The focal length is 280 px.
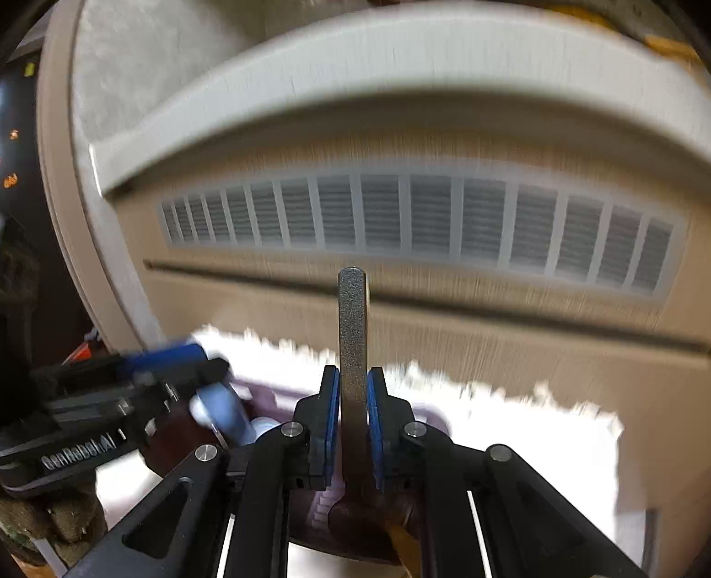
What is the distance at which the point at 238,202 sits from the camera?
0.263m

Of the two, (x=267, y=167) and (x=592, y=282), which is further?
(x=267, y=167)

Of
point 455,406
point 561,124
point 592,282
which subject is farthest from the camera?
point 455,406

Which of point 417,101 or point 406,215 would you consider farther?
point 406,215

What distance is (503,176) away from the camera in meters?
0.162

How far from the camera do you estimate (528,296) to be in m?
0.195

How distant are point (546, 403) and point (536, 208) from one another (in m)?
0.201

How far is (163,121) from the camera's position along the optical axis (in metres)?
0.213

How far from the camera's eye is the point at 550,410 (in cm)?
22.1

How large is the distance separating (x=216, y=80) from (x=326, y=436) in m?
0.269

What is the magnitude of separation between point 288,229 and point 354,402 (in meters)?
0.193

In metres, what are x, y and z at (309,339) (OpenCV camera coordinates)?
(-0.054, 0.060, 0.327)

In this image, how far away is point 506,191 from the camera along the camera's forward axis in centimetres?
16.6

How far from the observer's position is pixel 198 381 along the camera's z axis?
0.122 m

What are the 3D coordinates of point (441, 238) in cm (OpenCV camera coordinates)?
(6.5, -3.8, 20.4)

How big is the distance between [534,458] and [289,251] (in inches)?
12.31

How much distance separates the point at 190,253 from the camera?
0.343 metres

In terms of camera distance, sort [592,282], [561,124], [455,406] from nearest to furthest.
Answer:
[561,124] < [592,282] < [455,406]

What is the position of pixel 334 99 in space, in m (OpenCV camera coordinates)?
(-0.014, -0.129, 0.161)

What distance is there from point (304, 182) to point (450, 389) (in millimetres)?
245

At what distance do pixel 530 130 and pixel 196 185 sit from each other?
1.080ft

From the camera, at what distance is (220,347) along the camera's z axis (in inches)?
14.61

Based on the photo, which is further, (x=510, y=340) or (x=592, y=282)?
(x=510, y=340)
